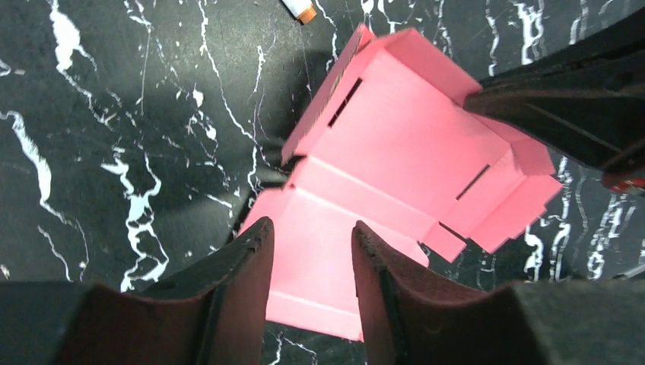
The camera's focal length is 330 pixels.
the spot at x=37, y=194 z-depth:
0.180 metres.
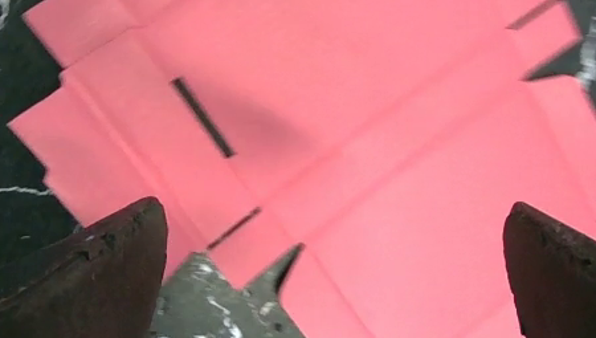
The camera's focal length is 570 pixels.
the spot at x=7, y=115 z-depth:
0.200 metres.
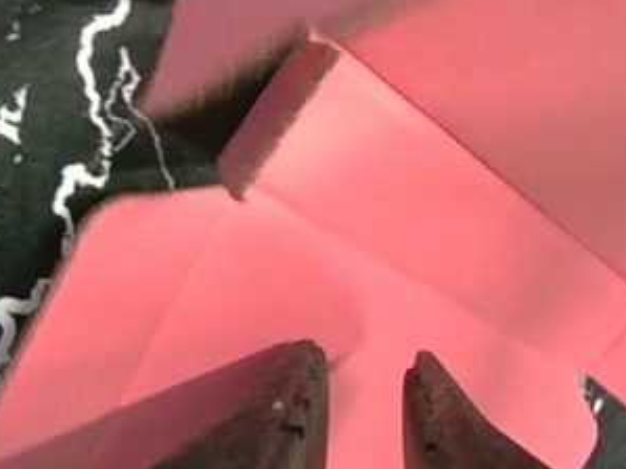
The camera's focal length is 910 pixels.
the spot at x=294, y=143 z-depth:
0.129 metres.
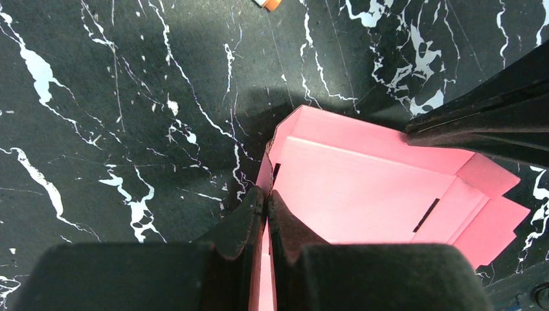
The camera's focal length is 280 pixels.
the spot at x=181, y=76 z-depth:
0.162 metres.
